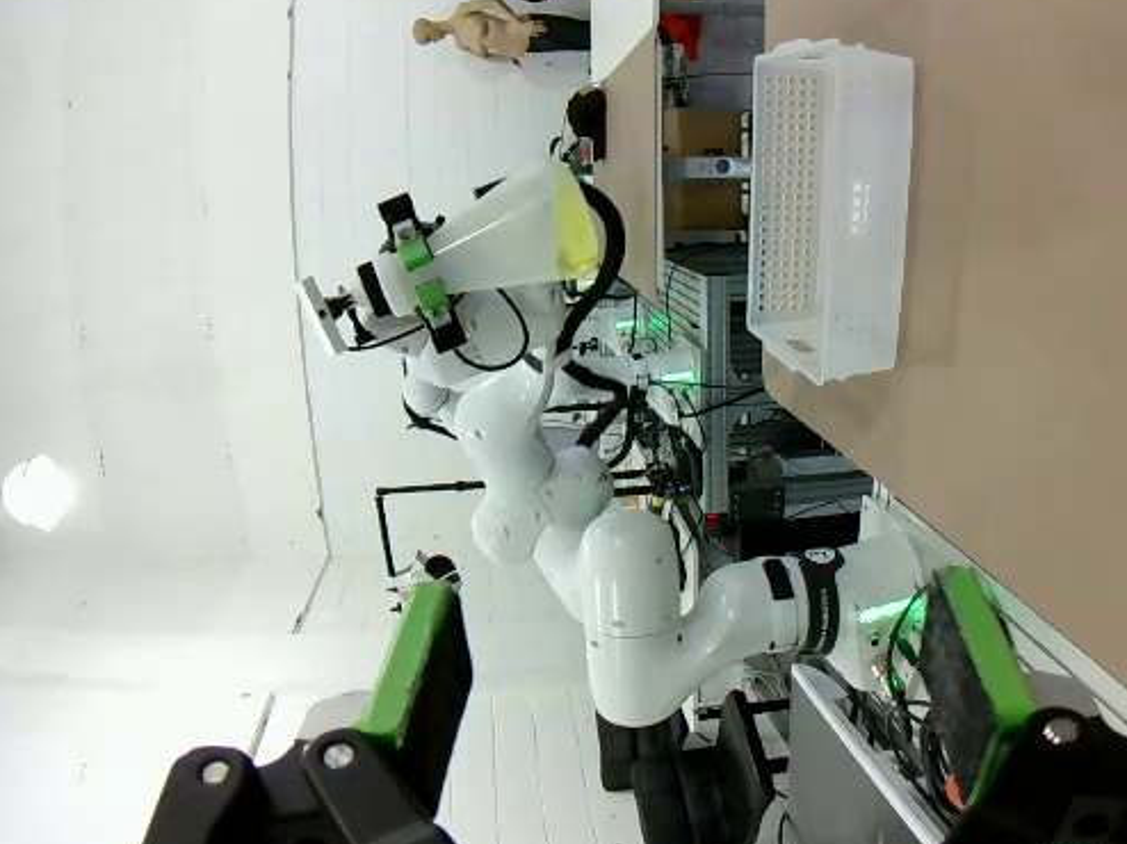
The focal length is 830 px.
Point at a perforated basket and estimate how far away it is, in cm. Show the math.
Pixel: (831, 103)
Opposite edges: (821, 382), (836, 42)
Apparent span = sqrt((836 - 821)^2 + (382 - 42)^2) = 340 px
Actual span ≈ 28.8 cm
Depth = focal length * actual span / apparent span = 830 * 28.8 / 340 = 70.3 cm
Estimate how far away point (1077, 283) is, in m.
0.46
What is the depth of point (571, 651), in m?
4.29
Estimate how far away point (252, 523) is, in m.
5.00
